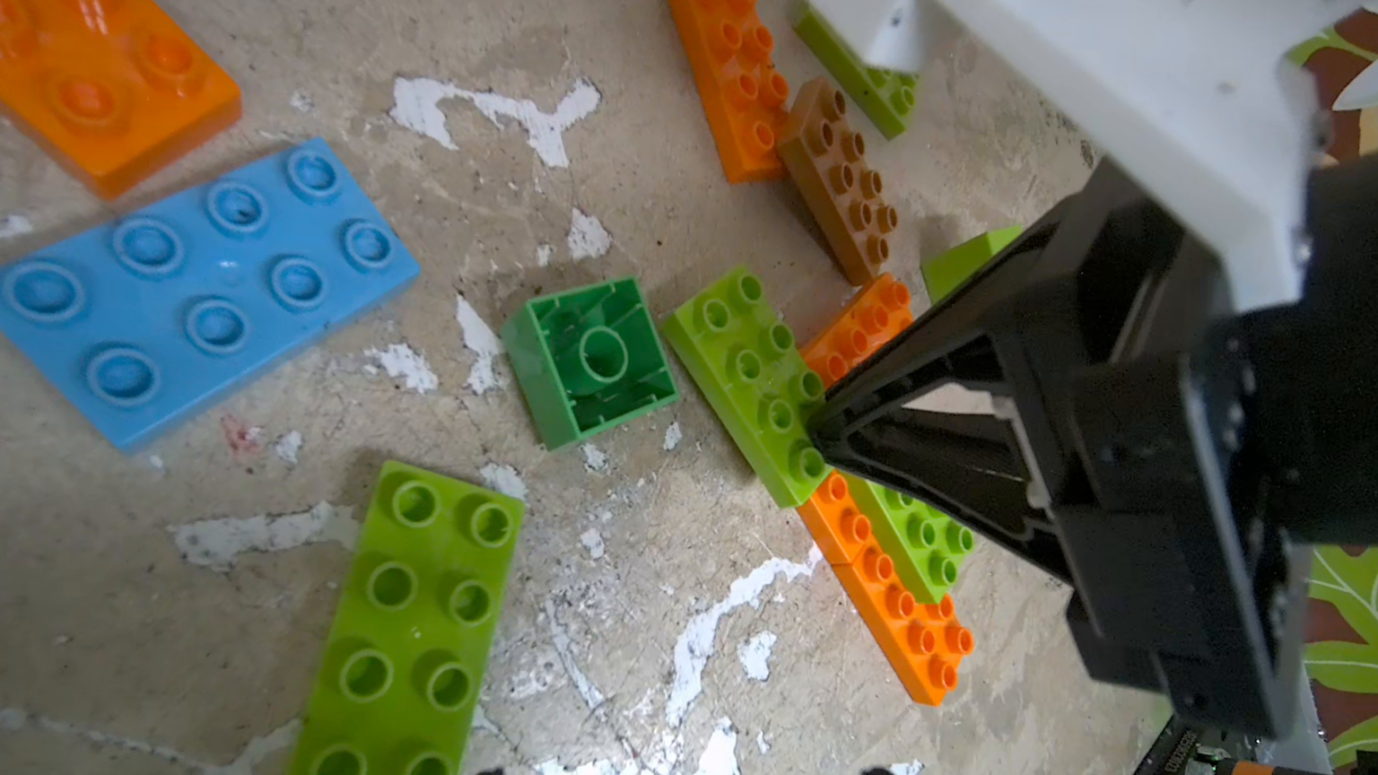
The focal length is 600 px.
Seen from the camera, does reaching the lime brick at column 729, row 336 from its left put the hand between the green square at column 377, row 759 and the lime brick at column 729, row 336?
yes
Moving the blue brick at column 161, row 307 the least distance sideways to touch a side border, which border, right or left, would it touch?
left
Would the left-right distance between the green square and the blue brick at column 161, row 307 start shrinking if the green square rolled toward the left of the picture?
yes
